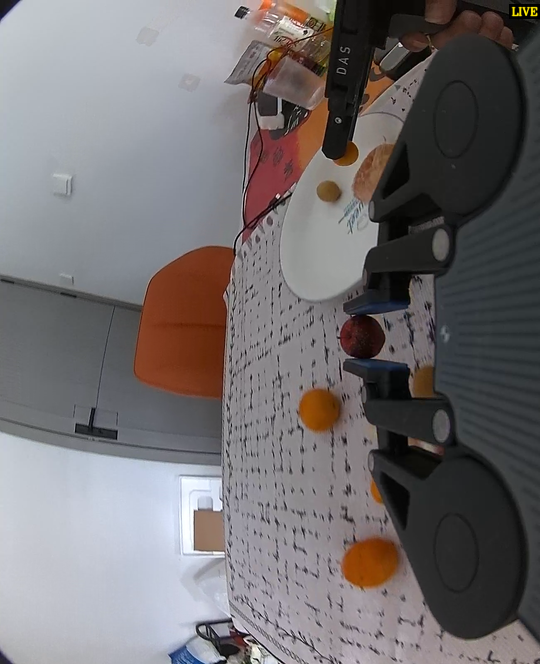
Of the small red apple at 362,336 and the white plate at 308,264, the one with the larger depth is the white plate.
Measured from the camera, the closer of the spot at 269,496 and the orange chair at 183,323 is the spot at 269,496.
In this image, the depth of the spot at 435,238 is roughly 6.1 centimeters.
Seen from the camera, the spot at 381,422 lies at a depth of 8.6 centimeters.
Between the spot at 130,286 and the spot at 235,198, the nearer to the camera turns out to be the spot at 235,198.
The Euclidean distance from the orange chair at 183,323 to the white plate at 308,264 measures 60.1 centimeters.
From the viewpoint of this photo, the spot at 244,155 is 87.9 centimeters away.
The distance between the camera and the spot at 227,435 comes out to 48.5 centimeters.
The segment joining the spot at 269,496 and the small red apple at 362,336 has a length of 28.3 centimeters.
